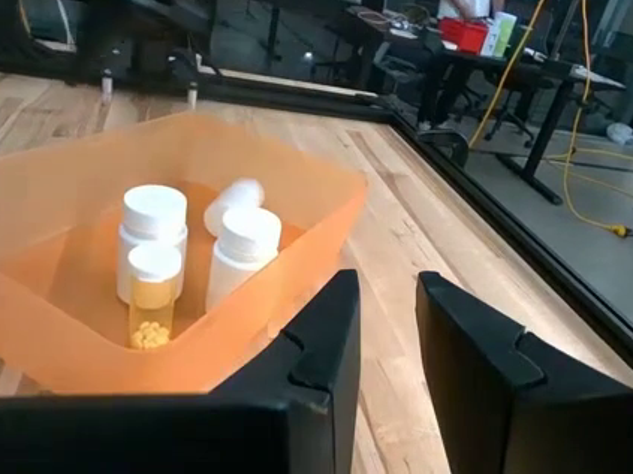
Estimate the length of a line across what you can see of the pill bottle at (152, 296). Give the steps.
True size ≈ 2.1 cm
Endpoints: (130, 296), (172, 296)
Size in the image = 172 − 130 = 42 px
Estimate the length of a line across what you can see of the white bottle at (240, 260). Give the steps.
True size ≈ 3.1 cm
Endpoints: (213, 256), (267, 264)
Size in the image = √((267 − 213)² + (264 − 256)²) = 55 px
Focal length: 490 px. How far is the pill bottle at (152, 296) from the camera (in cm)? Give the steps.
Depth = focal length × true size / size in the image = 490 × 2.1 / 42 = 24.5 cm
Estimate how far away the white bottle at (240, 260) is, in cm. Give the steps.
Depth = focal length × true size / size in the image = 490 × 3.1 / 55 = 27.6 cm
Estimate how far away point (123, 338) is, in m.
0.277
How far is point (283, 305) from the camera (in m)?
0.329
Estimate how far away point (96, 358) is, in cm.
20.2
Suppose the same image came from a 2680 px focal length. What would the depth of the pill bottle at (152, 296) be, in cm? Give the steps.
Depth = focal length × true size / size in the image = 2680 × 2.1 / 42 = 134.0 cm
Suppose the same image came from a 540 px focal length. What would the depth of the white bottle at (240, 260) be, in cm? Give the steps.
Depth = focal length × true size / size in the image = 540 × 3.1 / 55 = 30.4 cm
